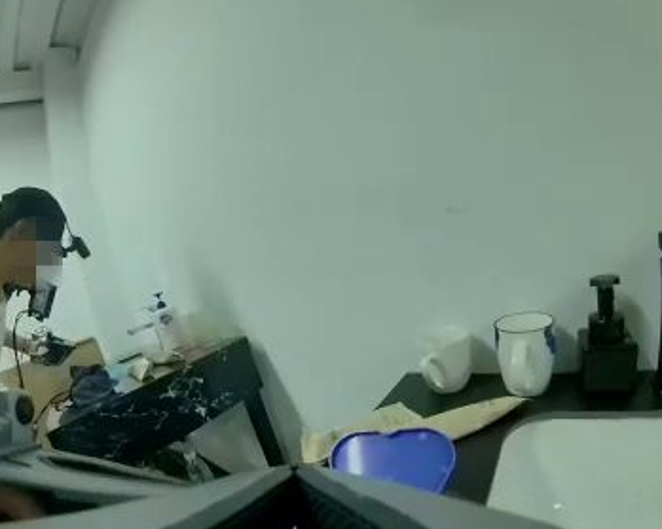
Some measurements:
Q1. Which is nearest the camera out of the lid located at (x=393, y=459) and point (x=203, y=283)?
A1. The lid located at (x=393, y=459) sits closer.

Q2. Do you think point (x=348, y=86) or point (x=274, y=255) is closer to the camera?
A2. Point (x=348, y=86) is closer to the camera.

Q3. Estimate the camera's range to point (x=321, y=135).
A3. Point (x=321, y=135) sits about 51.4 cm away.

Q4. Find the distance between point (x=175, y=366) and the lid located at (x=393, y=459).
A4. The distance is about 53.7 cm.

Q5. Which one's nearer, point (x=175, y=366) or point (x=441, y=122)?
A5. Point (x=441, y=122).

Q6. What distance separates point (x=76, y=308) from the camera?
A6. It's 122.7 cm away.

